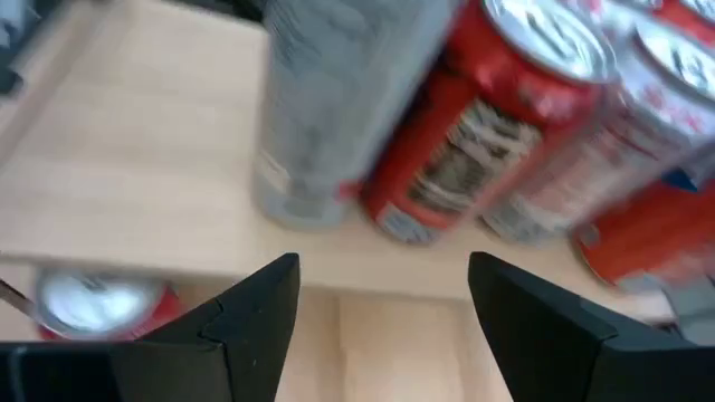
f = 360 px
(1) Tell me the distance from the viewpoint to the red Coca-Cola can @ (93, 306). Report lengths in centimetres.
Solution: 16.7 centimeters
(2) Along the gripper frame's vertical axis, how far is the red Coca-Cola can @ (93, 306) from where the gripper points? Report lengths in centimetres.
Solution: 4.8 centimeters down
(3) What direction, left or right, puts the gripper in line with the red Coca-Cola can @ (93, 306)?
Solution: left
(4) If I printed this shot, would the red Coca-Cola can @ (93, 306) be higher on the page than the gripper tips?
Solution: no
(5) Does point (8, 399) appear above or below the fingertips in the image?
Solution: below
